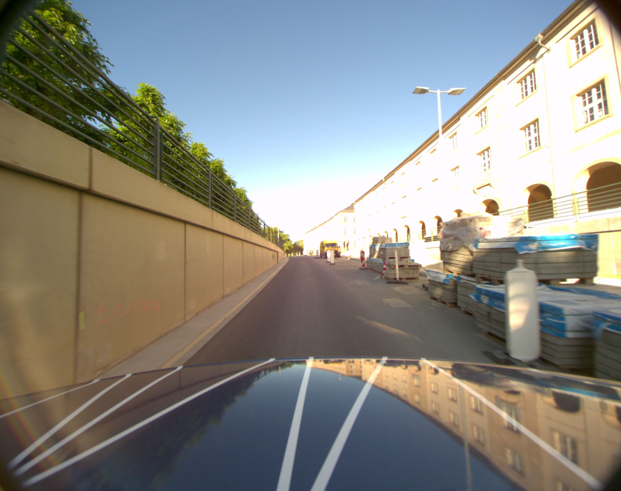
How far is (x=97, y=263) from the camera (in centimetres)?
259

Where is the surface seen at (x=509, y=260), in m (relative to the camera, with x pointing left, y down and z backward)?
(-3.06, 0.19, -3.37)

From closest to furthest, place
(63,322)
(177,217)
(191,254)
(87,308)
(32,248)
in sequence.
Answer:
1. (32,248)
2. (63,322)
3. (87,308)
4. (177,217)
5. (191,254)

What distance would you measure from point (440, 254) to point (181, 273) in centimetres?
562

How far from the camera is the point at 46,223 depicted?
2.11m

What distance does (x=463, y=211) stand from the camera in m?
25.6

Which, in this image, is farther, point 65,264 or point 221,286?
point 221,286

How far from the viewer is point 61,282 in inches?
87.0

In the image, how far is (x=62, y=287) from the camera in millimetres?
2219

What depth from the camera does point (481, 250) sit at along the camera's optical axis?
3.94 metres

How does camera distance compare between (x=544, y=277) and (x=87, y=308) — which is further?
(x=544, y=277)

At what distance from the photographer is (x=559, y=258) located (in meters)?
3.12

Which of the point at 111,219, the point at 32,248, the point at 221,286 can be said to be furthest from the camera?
the point at 221,286

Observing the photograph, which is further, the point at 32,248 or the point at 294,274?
the point at 294,274

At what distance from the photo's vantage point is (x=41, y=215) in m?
2.07

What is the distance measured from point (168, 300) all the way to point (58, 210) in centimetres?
210

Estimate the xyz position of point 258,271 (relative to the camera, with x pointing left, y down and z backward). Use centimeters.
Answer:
(271, 117, -1104)

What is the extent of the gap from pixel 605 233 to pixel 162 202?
14.2 metres

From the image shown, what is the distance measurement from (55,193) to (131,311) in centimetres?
171

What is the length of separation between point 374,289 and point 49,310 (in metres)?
7.65

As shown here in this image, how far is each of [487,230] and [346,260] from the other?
1933 cm

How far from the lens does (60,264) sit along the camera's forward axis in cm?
221

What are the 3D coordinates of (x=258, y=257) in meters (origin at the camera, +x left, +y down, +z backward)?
(2.71, 0.48, -11.15)
